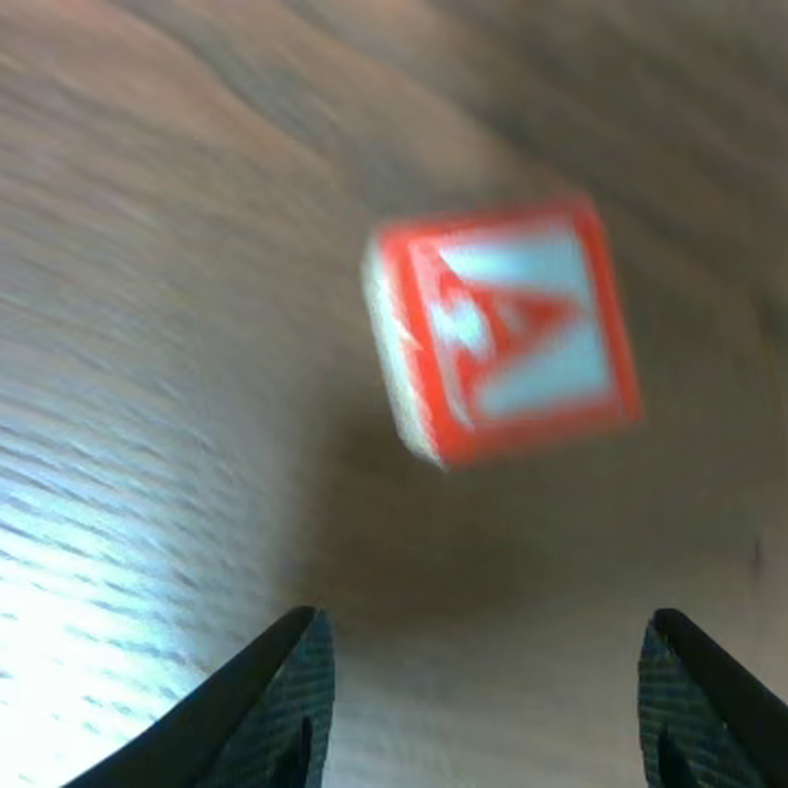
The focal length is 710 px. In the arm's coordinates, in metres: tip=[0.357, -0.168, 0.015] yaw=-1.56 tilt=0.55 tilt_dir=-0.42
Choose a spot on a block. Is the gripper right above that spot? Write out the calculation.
Block: pixel (487, 283)
Going straight down, the gripper lands at: (436, 597)
Error right in the image ≈ 0.001 m
Error up in the image ≈ 0.048 m
Image right, in the arm's axes = (cos(yaw), sin(yaw)) = (cos(-1.56), sin(-1.56)) = (0.011, -1.000)
Image up, in the arm's axes = (-sin(yaw), cos(yaw)) = (1.000, 0.011)
Move = error right * image right + error up * image up = 0.001 * (0.011, -1.000) + 0.048 * (1.000, 0.011) = (0.048, 0.000) m
New position = tip + move = (0.357, -0.168) + (0.048, 0.000) = (0.405, -0.168) m
Distance to move = sqrt(0.048^2 + 0.000^2) = 0.048 m
Lined up (within 0.02 m)? 0.048 >= 0.02, so no
